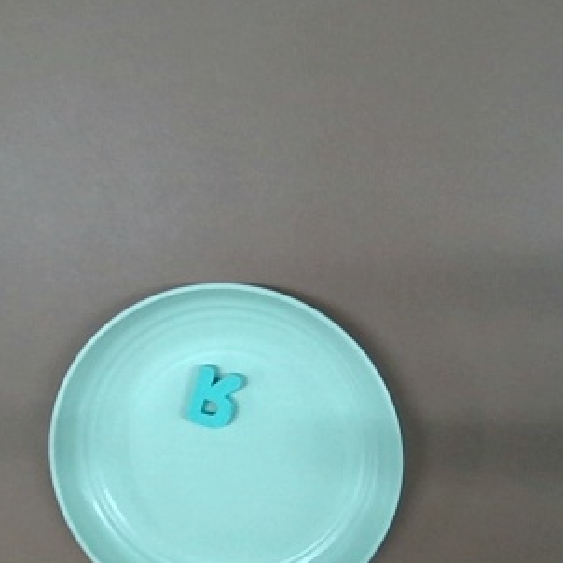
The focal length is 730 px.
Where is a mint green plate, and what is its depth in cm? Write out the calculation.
Position in the image: (237, 524)
Edge pixels: (51, 453), (401, 453)
Apparent span = 401 - 51 = 350 px
Real span ≈ 19.9 cm
Distance = focal length · real span / apparent span = 730 · 19.9 / 350 = 41.5 cm
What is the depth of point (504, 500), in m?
0.417
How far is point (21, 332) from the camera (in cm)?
42.9
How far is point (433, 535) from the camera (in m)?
0.426
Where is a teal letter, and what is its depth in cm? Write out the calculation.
Position in the image: (213, 409)
Edge pixels: (205, 426), (222, 377)
Apparent span = √((222 - 205)² + (426 - 377)²) = 52 px
Real span ≈ 3.0 cm
Distance = focal length · real span / apparent span = 730 · 3.0 / 52 = 42.1 cm
